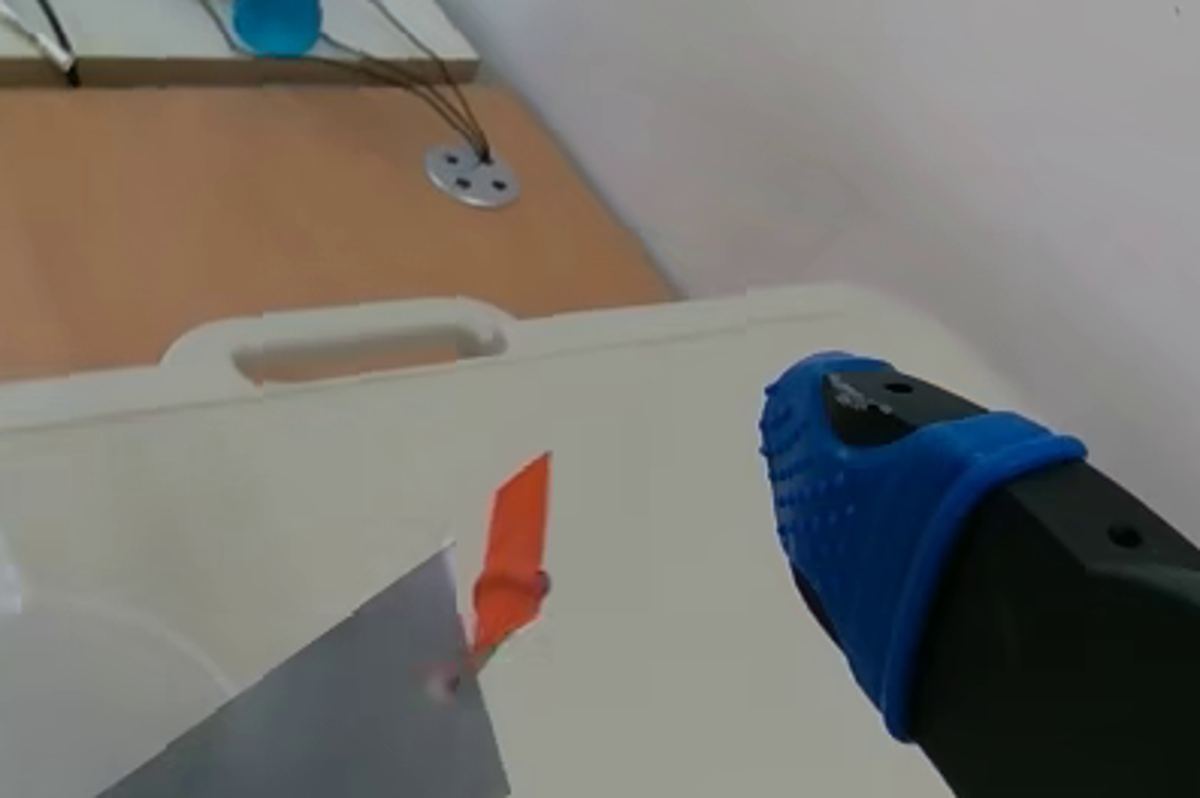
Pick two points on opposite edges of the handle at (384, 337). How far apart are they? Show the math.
Actual size: about 12.8 cm
Edge pixels: (164, 359), (519, 324)
Size in the image = sqrt((519 - 164)^2 + (359 - 324)^2) = 357 px
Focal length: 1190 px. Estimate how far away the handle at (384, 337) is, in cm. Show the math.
Depth = focal length * actual size / size in the image = 1190 * 12.8 / 357 = 42.7 cm
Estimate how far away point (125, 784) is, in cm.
21.2
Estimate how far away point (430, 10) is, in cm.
103.1
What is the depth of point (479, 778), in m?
0.162
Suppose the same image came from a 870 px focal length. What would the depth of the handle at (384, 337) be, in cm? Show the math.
Depth = focal length * actual size / size in the image = 870 * 12.8 / 357 = 31.2 cm
